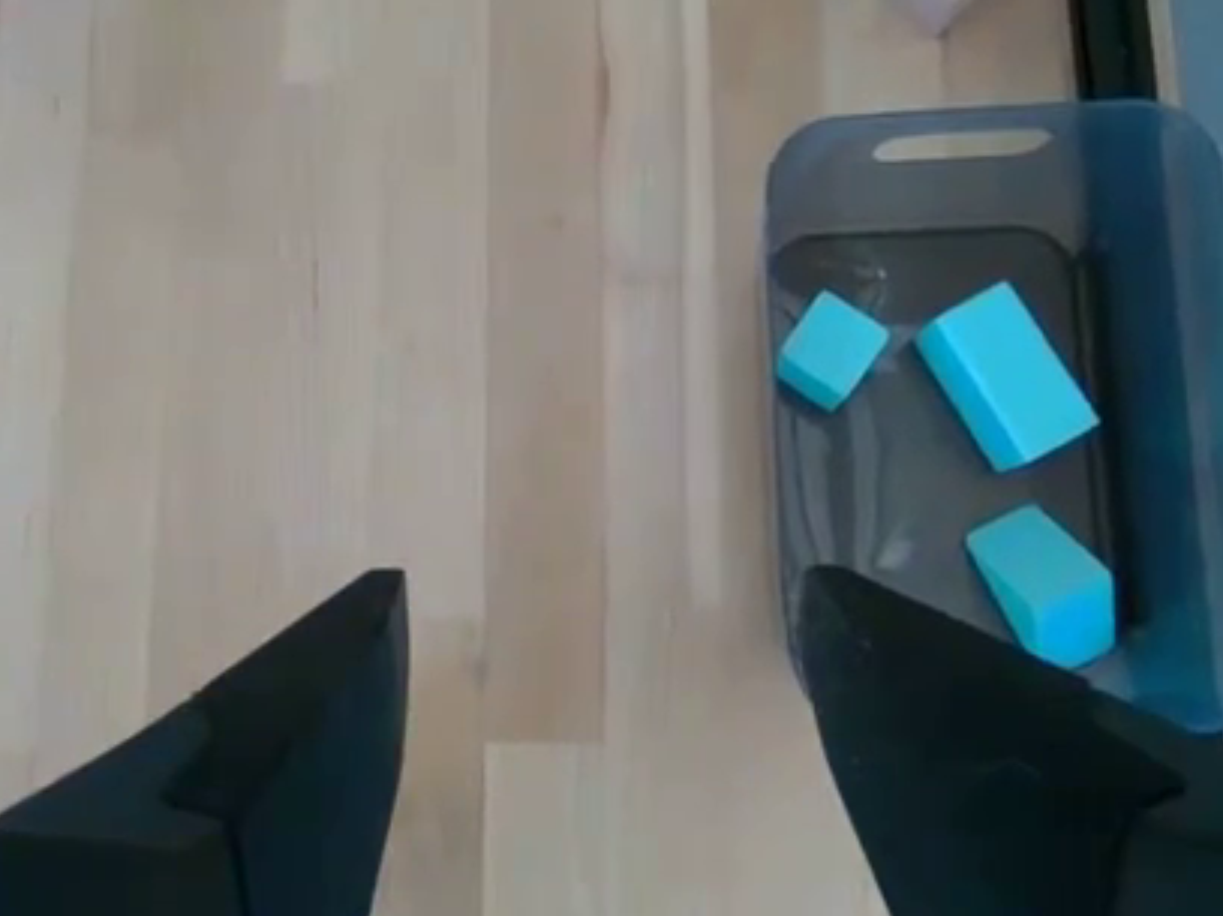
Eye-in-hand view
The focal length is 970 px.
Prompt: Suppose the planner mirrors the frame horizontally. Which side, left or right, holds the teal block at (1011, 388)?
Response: left

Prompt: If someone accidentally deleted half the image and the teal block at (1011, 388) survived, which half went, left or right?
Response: left

